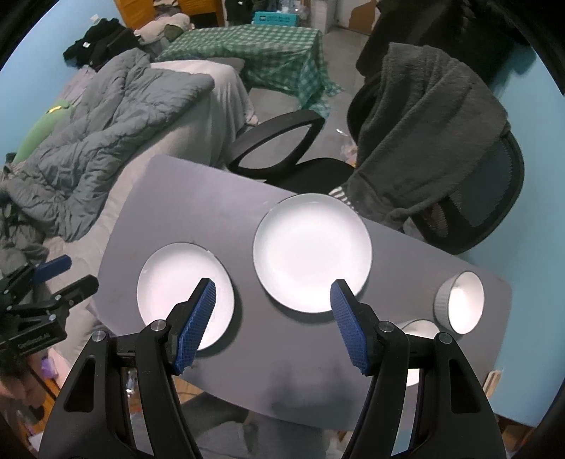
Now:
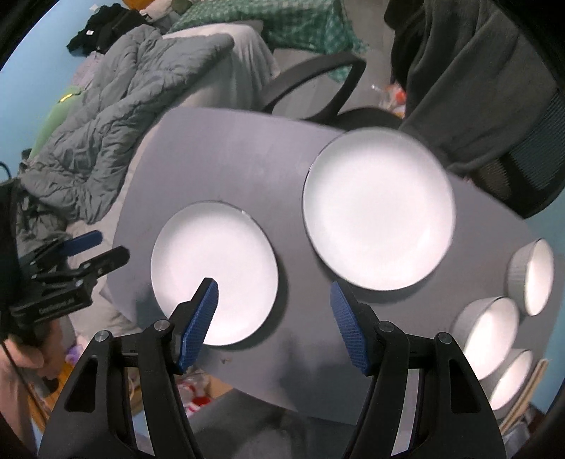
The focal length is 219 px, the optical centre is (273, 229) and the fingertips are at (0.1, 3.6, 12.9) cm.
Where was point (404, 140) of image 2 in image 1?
[335, 201]
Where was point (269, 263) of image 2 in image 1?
[228, 291]
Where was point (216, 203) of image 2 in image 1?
[189, 244]
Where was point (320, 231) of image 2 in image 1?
[265, 270]
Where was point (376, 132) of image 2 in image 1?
[313, 195]
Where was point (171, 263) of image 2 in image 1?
[154, 285]
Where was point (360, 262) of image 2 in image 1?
[296, 292]
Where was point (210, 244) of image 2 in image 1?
[183, 274]
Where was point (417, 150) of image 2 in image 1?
[345, 209]
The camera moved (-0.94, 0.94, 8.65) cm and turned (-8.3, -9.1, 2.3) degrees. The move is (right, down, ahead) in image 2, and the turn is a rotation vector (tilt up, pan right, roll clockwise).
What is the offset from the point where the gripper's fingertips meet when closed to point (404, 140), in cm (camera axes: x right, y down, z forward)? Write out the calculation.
Match in image 1: (335, 201)
Lens distortion: too large to triangulate
Estimated depth ≈ 19.2 cm
Right of the camera ≈ 14.1 cm
Down from the camera ≈ -9.6 cm
Offset = (right, down, depth) − fingertips = (14.1, -9.6, 19.2) − (0.1, 3.6, 12.9) = (14.0, -13.2, 6.3) cm
Would closing now pinch that exact spot? no
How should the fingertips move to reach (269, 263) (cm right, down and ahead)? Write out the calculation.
Match in image 1: (228, 291)
Lens distortion: small
Corrected for the turn = (228, 291) rotated by (8.3, 9.1, -2.3) degrees = (266, 258)
Shift in y = 258 − 263 = -5 px, too small to triangulate
Estimated depth ≈ 22.5 cm
Right of the camera = (x − centre x) × depth ÷ focal length = (269 − 273) × 22.5 ÷ 219 = -0.4 cm
Down from the camera = (y − centre y) × depth ÷ focal length = (263 − 229) × 22.5 ÷ 219 = 3.5 cm
Offset = (right, down, depth) − fingertips = (-0.4, 3.5, 22.5) − (0.1, 3.6, 12.9) = (-0.5, -0.1, 9.6) cm
Would closing now pinch that exact spot? no
